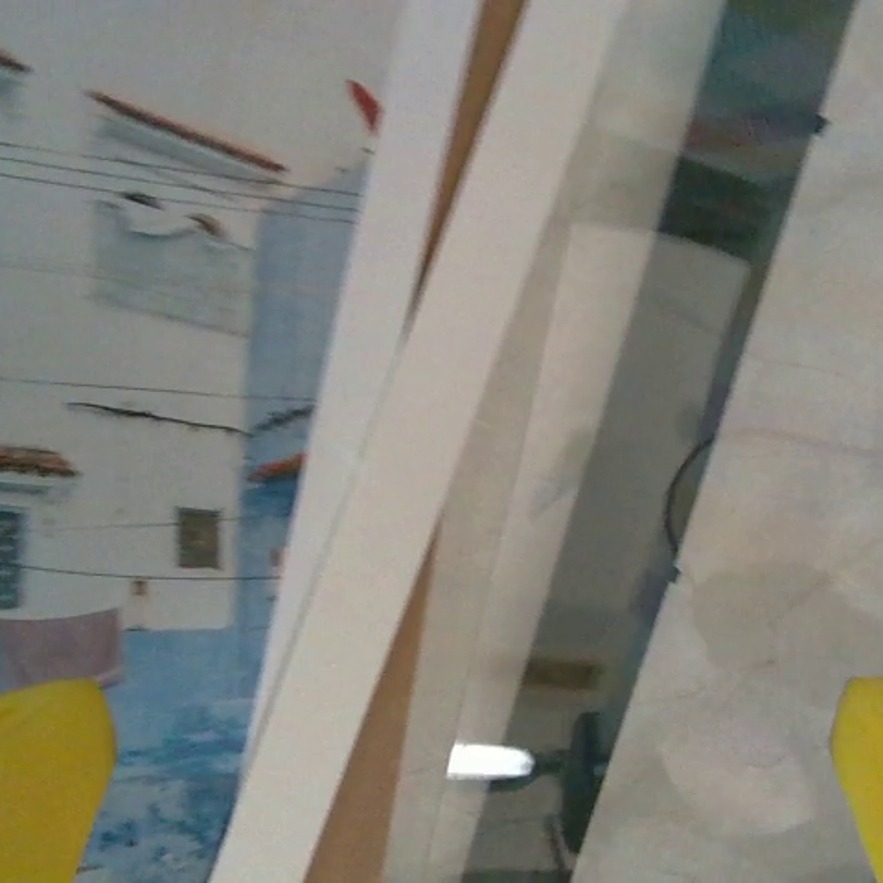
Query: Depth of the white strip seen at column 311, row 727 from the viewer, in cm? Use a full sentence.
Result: The distance between the lens and the white strip seen at column 311, row 727 is 17.7 cm.
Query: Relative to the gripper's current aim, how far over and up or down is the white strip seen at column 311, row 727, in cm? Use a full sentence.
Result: To point right at the white strip seen at column 311, row 727, I need to shift 3.9 cm to the left and 6.8 cm down.
